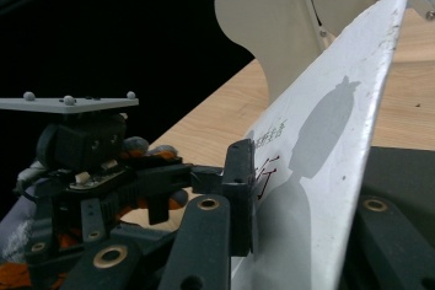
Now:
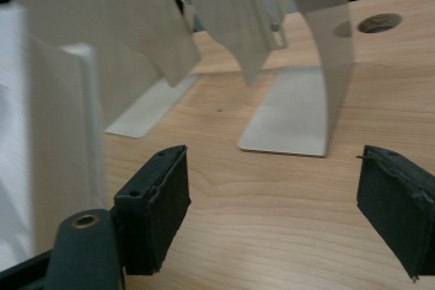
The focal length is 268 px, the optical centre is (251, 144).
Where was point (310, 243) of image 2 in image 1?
out of view
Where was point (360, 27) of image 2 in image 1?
out of view
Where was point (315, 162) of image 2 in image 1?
out of view
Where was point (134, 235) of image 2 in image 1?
on the gripper
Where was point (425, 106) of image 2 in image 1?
out of view
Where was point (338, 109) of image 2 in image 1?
out of view
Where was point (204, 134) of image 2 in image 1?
[401, 132]
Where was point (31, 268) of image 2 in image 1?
on the gripper
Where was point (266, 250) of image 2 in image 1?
out of view
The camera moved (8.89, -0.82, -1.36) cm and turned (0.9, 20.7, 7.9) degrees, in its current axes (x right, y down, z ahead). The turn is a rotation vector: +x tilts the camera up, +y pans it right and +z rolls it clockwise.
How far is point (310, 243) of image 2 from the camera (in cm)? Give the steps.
Match in image 1: out of view, so can't triangulate
Depth by eye: about 16.4 cm
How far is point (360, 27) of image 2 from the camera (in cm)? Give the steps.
Match in image 1: out of view, so can't triangulate
Depth by eye: about 32.6 cm
